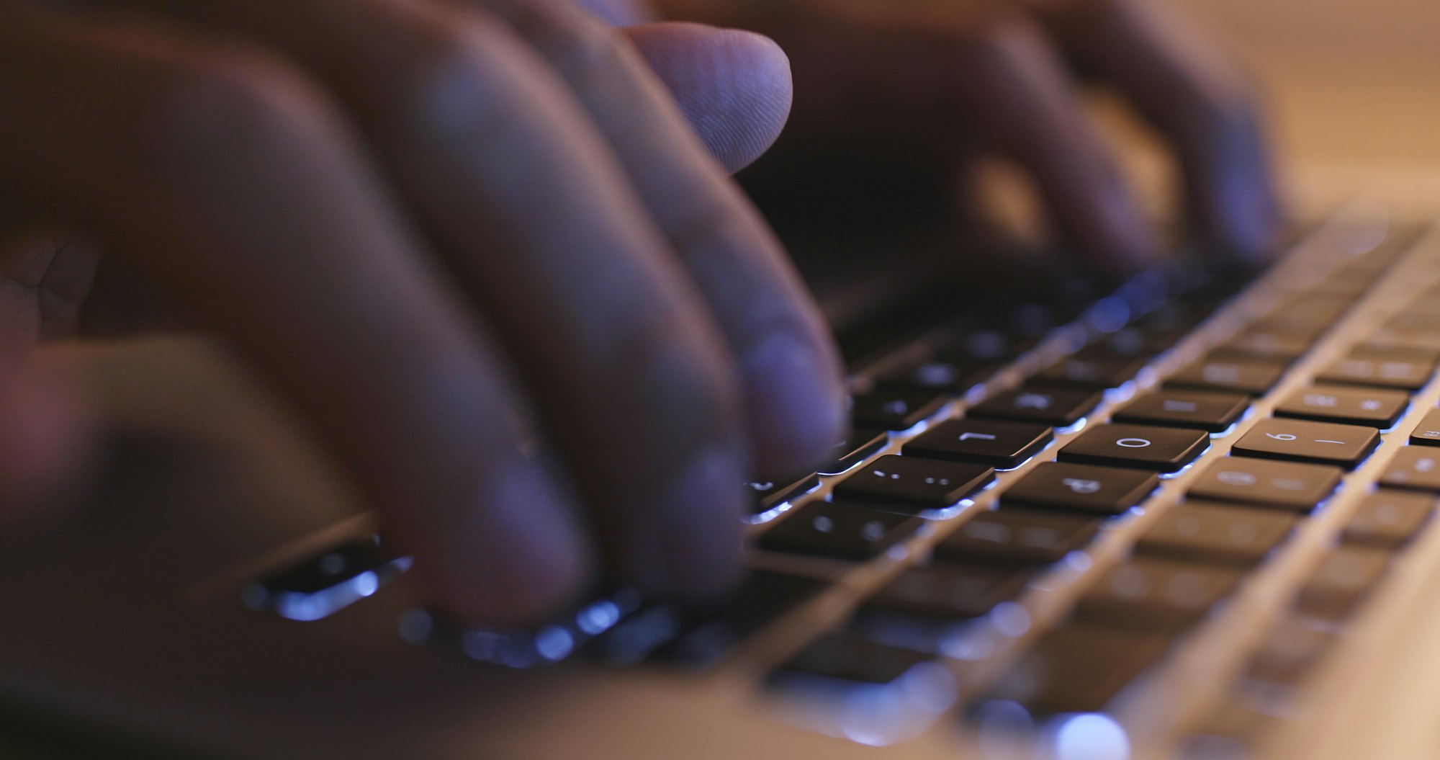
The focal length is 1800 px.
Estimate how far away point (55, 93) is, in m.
0.158
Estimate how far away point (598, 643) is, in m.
0.151
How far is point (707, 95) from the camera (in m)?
0.194
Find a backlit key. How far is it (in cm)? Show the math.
Location: (1018, 537)
Edges: (934, 547), (1097, 529)
Apparent span = √((1097 - 934)² + (547 - 529)²) = 164 px
Actual span ≈ 1.5 cm
Depth = focal length × actual span / apparent span = 1800 × 1.5 / 164 = 16.5 cm
